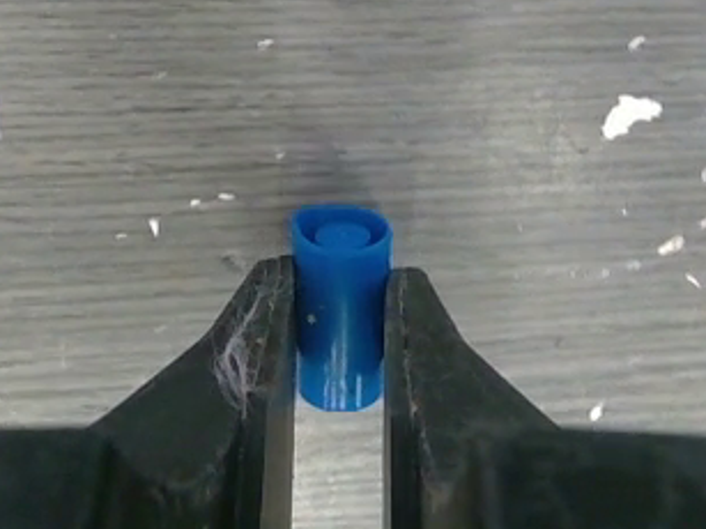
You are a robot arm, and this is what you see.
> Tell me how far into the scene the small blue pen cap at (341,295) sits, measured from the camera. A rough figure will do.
5 inches
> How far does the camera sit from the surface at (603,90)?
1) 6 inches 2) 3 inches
1
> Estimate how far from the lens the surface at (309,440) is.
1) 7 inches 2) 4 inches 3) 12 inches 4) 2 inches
1
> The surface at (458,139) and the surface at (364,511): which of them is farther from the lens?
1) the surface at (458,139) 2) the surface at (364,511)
2
